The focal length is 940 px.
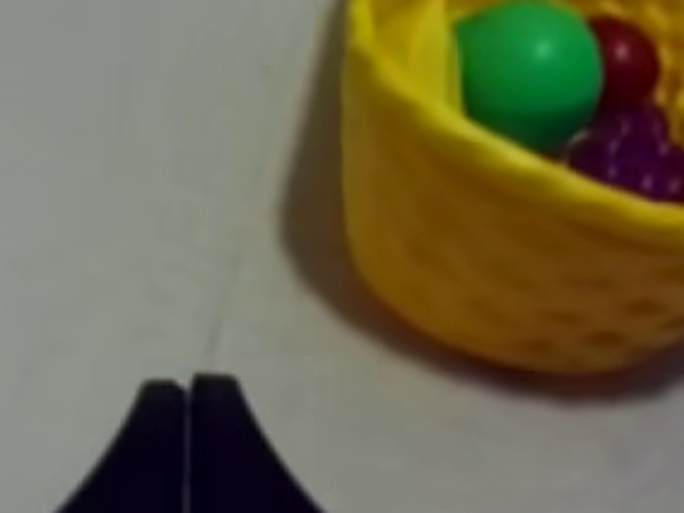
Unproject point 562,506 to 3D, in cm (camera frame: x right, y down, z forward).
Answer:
(7.5, 8.4, 30.0)

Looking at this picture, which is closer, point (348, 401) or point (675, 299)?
point (675, 299)

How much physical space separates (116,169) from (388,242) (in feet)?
0.35

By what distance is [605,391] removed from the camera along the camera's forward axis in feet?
1.10

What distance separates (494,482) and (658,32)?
230 millimetres

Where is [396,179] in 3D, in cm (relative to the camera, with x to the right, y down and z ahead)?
(1.6, -2.2, 27.3)

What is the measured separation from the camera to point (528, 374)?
13.01 inches

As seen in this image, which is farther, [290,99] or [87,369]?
[290,99]

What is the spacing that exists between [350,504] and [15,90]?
20.1 centimetres

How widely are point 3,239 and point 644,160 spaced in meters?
0.23

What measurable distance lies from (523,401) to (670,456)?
0.06 m

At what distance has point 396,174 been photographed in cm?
27.1

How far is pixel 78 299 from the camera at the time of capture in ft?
0.97

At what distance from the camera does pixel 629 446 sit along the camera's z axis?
0.32 m

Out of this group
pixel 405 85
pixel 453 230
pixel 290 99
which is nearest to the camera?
pixel 405 85

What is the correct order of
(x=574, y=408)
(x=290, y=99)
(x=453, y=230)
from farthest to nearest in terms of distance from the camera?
(x=290, y=99) → (x=574, y=408) → (x=453, y=230)

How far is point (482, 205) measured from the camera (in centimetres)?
25.7

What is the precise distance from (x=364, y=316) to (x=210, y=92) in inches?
4.52

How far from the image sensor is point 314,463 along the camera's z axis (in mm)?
286

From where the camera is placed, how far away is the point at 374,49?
253 mm

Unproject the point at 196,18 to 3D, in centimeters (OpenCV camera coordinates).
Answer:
(-6.3, -10.4, 39.6)

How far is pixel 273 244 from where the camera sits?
33.4 centimetres

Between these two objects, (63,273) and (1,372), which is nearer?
(1,372)
